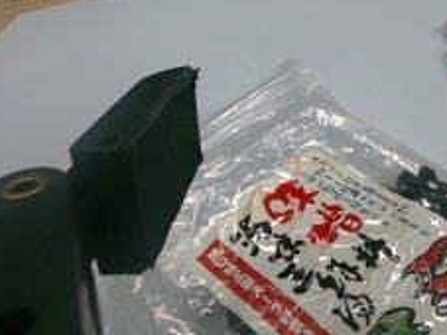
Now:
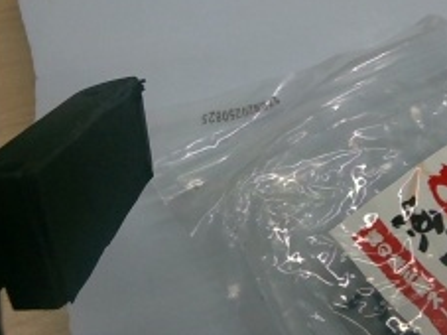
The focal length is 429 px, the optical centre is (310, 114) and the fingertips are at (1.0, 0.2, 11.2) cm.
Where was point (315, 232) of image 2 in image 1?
[167, 262]
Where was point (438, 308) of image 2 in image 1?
[259, 296]
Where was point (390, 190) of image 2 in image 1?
[229, 214]
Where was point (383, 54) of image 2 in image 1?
[238, 104]
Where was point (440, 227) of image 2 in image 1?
[268, 233]
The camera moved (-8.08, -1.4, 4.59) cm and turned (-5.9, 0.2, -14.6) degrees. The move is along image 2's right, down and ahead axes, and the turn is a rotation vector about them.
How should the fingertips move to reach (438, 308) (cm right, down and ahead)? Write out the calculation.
In image 1: (259, 296)
Lens distortion: small
Without the rotation = (259, 296) rotated by (5.9, -0.2, 14.6) degrees = (222, 228)
Shift in x = 222 - 438 = -216 px
Pixels from centre = 222 - 310 = -88 px
Depth = (focal length × move right - pixels from centre × move ahead) / shift = (429 × (-8.08) - (-88) × 4.59) / (-216) = (-3466.32 - (-403.92)) / (-216) = -3062.4 / (-216) = 14.2 cm
Right of the camera = (x - centre x) × depth / focal length = (438 - 310) × 14.2 / 429 = 4.2 cm
Down from the camera = (y - centre y) × depth / focal length = (308 - 114) × 14.2 / 429 = 6.4 cm
Offset = (right, down, depth) - fingertips = (4.2, 6.4, 14.2) - (1.0, 0.2, 11.2) = (3.2, 6.2, 3.0) cm
Is that point where the fingertips would close? no
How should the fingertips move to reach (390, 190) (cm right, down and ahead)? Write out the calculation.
In image 1: (229, 214)
Lens distortion: small
Without the rotation = (229, 214) rotated by (5.9, -0.2, 14.6) degrees = (212, 146)
Shift in x = 212 - 390 = -178 px
Pixels from centre = 212 - 310 = -98 px
Depth = (focal length × move right - pixels from centre × move ahead) / shift = (429 × (-8.08) - (-98) × 4.59) / (-178) = (-3466.32 - (-449.82)) / (-178) = -3016.5 / (-178) = 16.9 cm
Right of the camera = (x - centre x) × depth / focal length = (390 - 310) × 16.9 / 429 = 3.2 cm
Down from the camera = (y - centre y) × depth / focal length = (190 - 114) × 16.9 / 429 = 3.0 cm
Offset = (right, down, depth) - fingertips = (3.2, 3.0, 16.9) - (1.0, 0.2, 11.2) = (2.2, 2.8, 5.7) cm
Is that point where the fingertips would close? no
